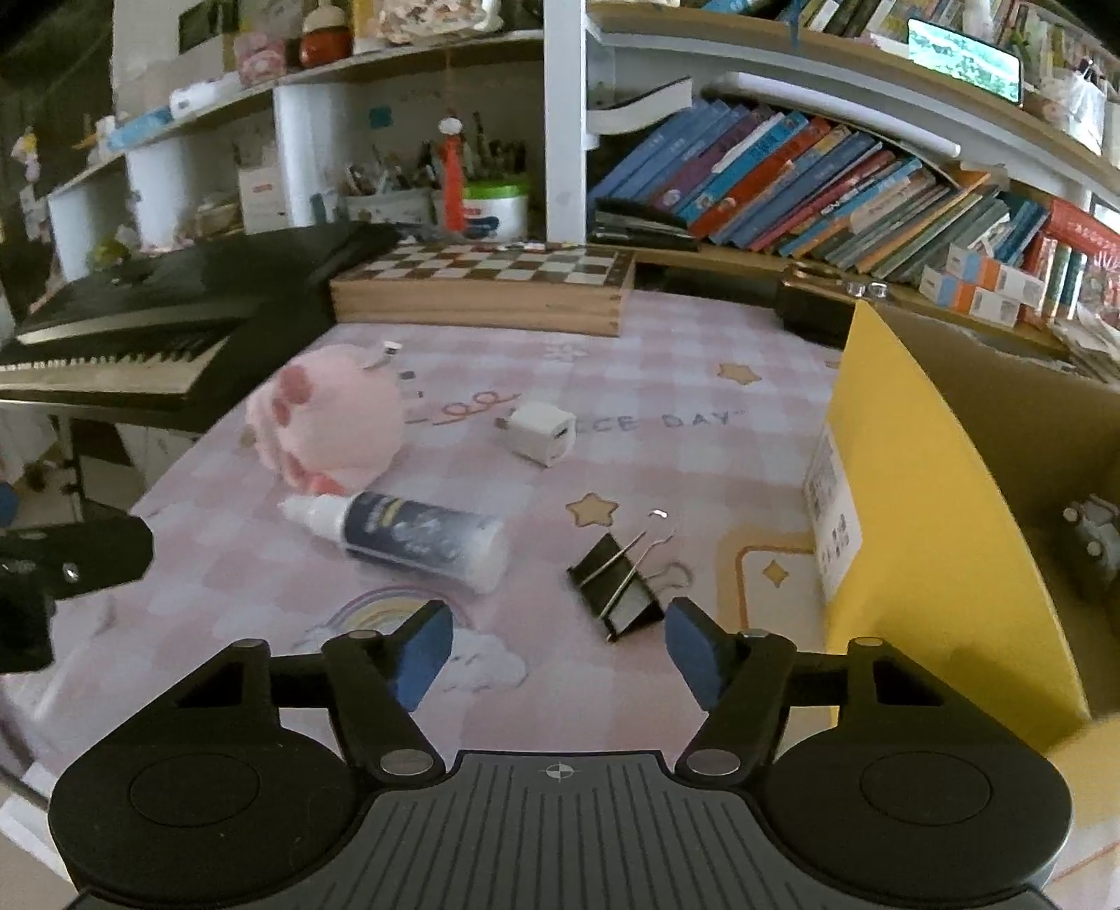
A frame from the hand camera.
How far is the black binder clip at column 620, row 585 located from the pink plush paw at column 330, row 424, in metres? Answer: 0.160 metres
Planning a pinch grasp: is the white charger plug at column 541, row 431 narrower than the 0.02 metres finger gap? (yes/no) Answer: no
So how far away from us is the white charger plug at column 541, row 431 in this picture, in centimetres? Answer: 28.6 centimetres
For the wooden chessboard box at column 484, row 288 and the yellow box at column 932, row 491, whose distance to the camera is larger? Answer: the wooden chessboard box
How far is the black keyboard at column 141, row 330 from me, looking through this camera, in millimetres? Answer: 487 millimetres
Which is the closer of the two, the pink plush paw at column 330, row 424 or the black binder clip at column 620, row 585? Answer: the black binder clip
